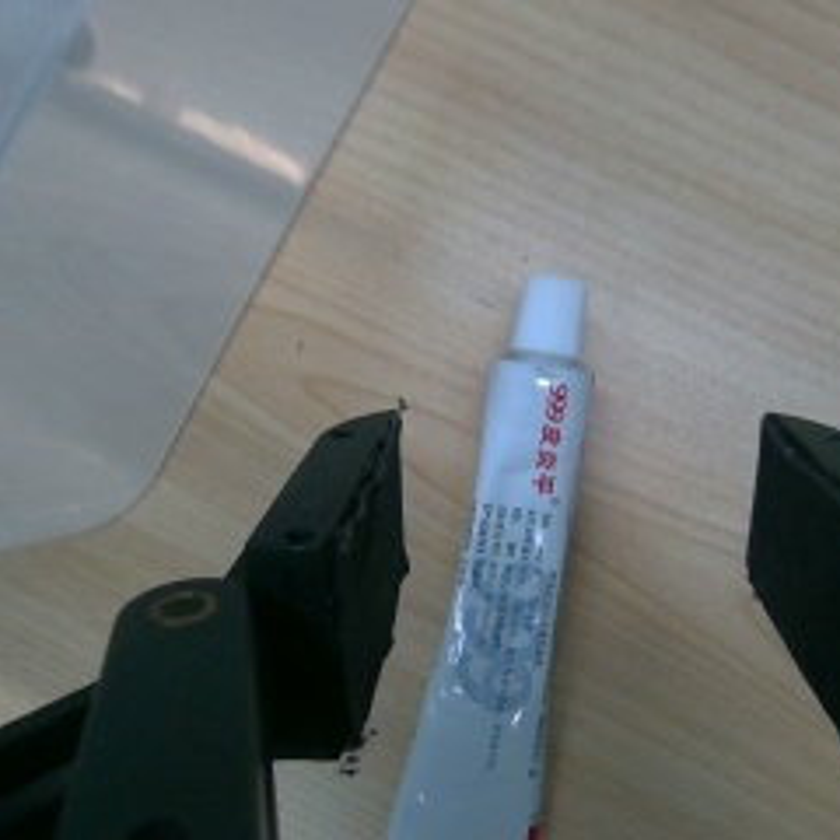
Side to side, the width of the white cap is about 13 mm.
